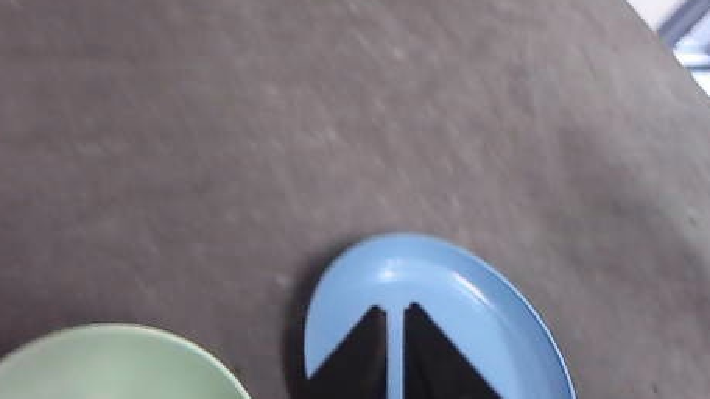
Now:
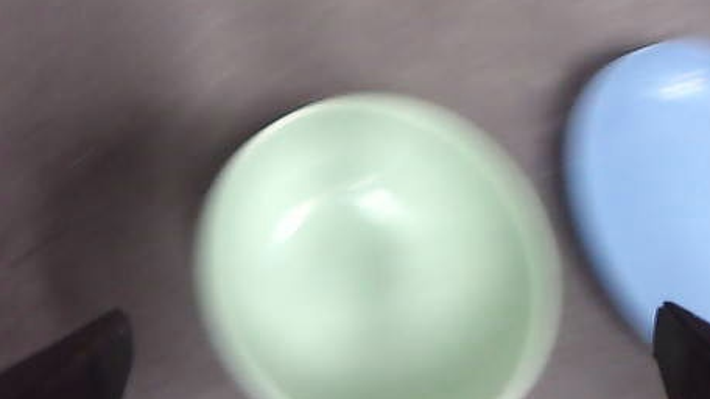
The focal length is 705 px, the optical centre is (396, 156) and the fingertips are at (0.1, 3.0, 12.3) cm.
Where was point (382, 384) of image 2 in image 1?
out of view
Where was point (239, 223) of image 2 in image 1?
out of view
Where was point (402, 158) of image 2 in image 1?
[141, 379]
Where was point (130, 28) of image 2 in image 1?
out of view
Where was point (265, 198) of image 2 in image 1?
out of view
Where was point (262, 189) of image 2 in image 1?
out of view
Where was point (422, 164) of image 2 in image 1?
[160, 381]
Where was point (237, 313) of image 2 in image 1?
out of view
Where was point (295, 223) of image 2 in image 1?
out of view
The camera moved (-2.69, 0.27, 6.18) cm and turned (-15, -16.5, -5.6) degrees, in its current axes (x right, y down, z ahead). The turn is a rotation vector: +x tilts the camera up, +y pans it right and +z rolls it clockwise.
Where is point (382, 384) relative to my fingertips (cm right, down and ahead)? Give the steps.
Same point in image 1: out of view, so can't triangulate
Estimated depth ≈ 29.2 cm
Right of the camera = (x − centre x) × depth ÷ focal length = (382 − 396) × 29.2 ÷ 705 = -0.6 cm
Down from the camera = (y − centre y) × depth ÷ focal length = (384 − 156) × 29.2 ÷ 705 = 9.4 cm
Offset = (right, down, depth) − fingertips = (-0.6, 9.4, 29.2) − (0.1, 3.0, 12.3) = (-0.7, 6.4, 16.9) cm
Would the fingertips close on that exact spot? no
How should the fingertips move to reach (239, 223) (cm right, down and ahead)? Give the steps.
Same point in image 1: out of view, so can't triangulate
Estimated depth ≈ 27.4 cm
Right of the camera = (x − centre x) × depth ÷ focal length = (239 − 396) × 27.4 ÷ 705 = -6.1 cm
Down from the camera = (y − centre y) × depth ÷ focal length = (223 − 156) × 27.4 ÷ 705 = 2.6 cm
Offset = (right, down, depth) − fingertips = (-6.1, 2.6, 27.4) − (0.1, 3.0, 12.3) = (-6.2, -0.4, 15.1) cm
Would the fingertips close on that exact spot? no
